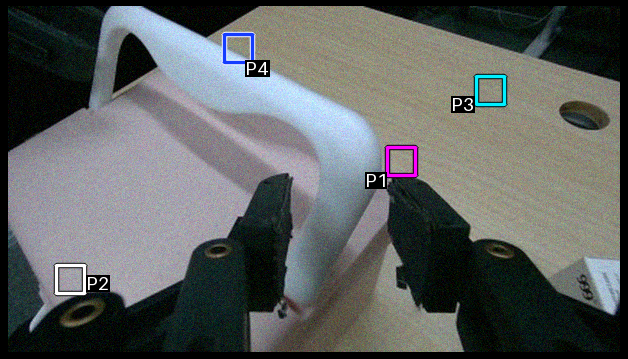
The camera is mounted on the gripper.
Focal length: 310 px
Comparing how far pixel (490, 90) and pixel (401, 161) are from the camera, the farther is pixel (490, 90).
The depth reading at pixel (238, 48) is 519 mm.
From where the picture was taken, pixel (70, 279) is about 150 mm away.
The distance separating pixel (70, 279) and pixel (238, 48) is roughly 454 mm.
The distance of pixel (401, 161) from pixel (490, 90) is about 173 mm.
